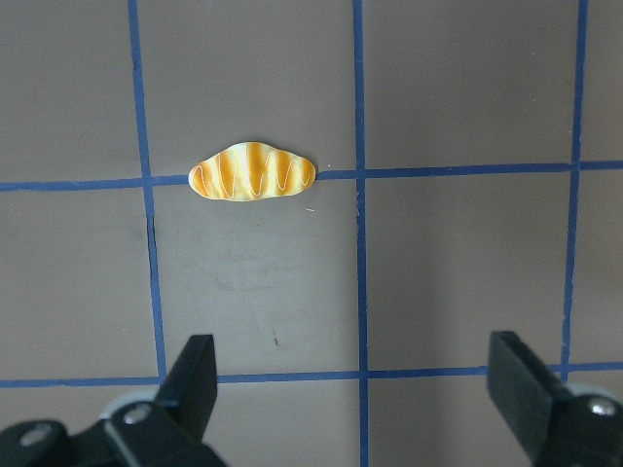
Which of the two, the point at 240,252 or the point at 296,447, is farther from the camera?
the point at 296,447

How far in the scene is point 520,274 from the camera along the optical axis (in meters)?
0.53

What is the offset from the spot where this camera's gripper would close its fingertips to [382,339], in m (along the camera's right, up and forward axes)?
(0.063, -0.089, 0.381)

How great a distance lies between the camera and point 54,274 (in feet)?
1.74

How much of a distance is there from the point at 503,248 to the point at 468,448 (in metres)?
0.25

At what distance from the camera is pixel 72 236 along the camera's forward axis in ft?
1.72

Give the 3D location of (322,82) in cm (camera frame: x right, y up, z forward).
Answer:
(0.3, 16.4, 49.7)

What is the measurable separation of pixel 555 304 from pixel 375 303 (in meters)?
0.21

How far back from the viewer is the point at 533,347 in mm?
541

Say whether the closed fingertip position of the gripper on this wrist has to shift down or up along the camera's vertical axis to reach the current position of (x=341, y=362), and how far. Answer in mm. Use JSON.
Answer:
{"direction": "down", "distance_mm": 118}

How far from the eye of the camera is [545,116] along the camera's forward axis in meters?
0.50

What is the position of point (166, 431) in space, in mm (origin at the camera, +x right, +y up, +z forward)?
(-31, -41, 93)

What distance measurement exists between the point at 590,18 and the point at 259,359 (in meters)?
0.53

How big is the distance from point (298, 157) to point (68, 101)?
10.30 inches

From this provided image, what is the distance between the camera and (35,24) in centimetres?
48.9

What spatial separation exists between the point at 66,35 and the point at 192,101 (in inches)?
5.94

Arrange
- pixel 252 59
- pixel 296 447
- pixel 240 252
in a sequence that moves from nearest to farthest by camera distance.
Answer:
1. pixel 252 59
2. pixel 240 252
3. pixel 296 447

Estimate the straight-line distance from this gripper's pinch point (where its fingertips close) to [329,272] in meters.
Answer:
0.37

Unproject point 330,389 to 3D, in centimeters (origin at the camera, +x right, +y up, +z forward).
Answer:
(1.3, -19.1, 55.0)

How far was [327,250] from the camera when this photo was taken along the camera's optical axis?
52.5cm

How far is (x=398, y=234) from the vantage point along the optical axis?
52.2 cm

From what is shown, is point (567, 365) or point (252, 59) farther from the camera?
point (567, 365)

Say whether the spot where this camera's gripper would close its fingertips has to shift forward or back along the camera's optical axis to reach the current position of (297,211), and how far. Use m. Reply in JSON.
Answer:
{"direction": "forward", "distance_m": 0.359}

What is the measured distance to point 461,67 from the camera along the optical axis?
1.621ft

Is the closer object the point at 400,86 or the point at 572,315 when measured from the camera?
the point at 400,86

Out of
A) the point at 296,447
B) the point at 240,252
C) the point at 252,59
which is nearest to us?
the point at 252,59

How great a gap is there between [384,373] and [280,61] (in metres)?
0.38
